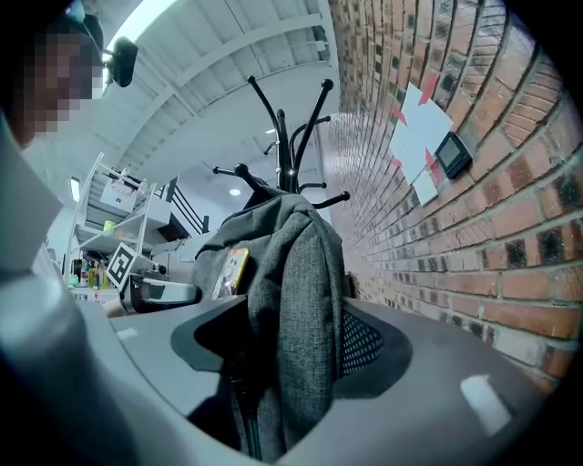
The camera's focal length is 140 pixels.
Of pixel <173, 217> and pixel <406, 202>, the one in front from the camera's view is pixel <406, 202>.
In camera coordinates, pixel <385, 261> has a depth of 76.1 centimeters.
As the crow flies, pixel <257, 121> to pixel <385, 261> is 156.1 centimeters.
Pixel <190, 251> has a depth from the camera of 200.5 centimeters.
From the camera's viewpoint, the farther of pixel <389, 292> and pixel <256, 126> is pixel <256, 126>.
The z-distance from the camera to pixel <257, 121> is 107.8 centimeters.
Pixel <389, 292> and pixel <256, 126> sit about 173.3 centimeters from each other.
